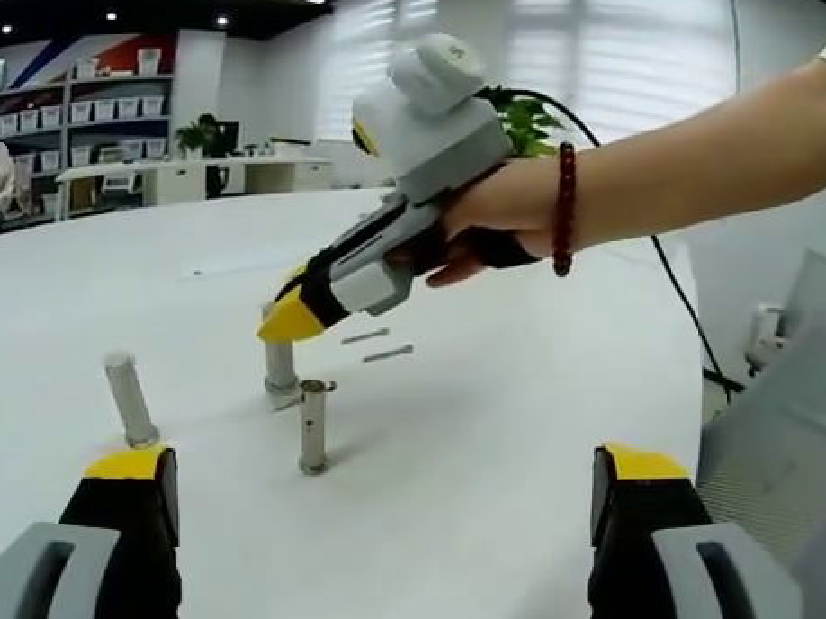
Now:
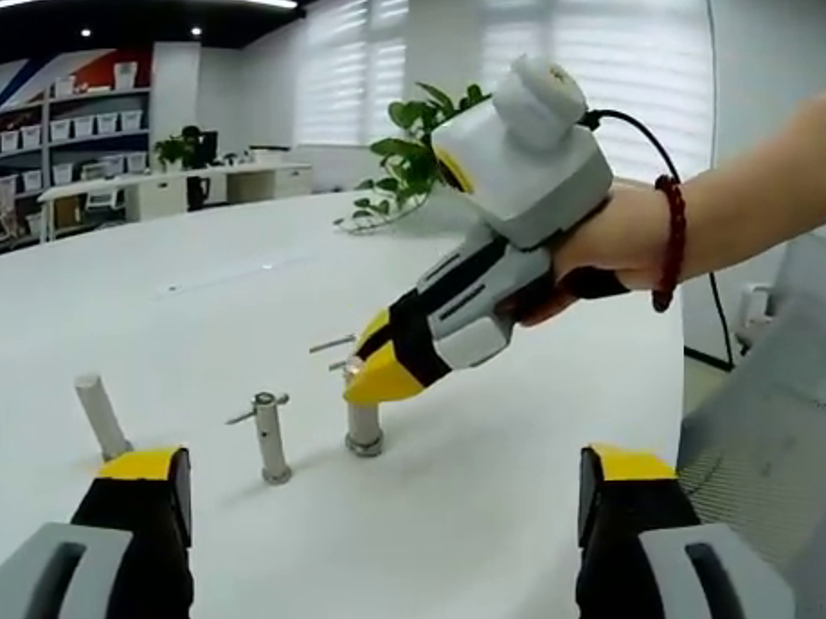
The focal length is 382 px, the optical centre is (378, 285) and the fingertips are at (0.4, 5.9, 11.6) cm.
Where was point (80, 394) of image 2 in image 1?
[108, 374]
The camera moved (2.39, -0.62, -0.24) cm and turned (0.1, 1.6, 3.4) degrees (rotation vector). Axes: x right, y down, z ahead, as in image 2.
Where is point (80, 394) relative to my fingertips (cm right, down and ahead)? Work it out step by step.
Same point in image 1: (108, 374)
Lens distortion: too large to triangulate
Depth by eye ≈ 17.3 cm
Right of the camera ≈ -18.2 cm
Down from the camera ≈ 6.7 cm
Offset = (right, down, depth) - fingertips = (-18.2, 6.7, 17.3) - (0.4, 5.9, 11.6) = (-18.6, 0.8, 5.7) cm
Between the fingers? no
